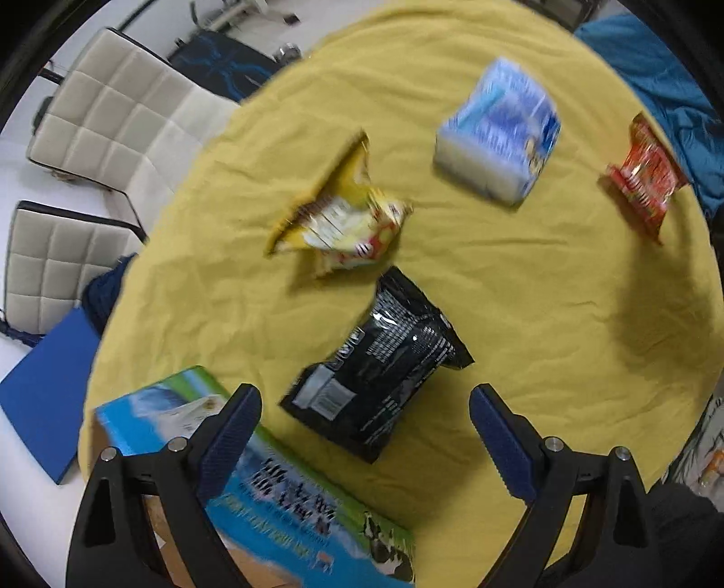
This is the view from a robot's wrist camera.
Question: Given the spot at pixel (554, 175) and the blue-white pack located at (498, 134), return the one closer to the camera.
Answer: the blue-white pack located at (498, 134)

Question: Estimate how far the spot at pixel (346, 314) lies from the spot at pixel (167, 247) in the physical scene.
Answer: about 14.6 cm

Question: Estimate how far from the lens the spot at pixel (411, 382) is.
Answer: about 14.8 cm

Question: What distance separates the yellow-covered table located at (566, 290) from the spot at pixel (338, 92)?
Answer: about 20.5 cm

